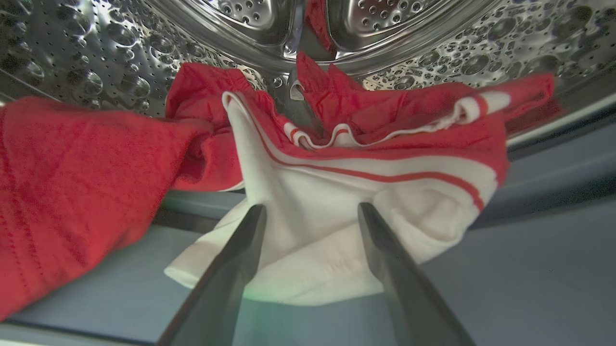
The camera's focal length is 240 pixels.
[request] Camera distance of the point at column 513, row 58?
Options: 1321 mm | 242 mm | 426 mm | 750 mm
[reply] 242 mm
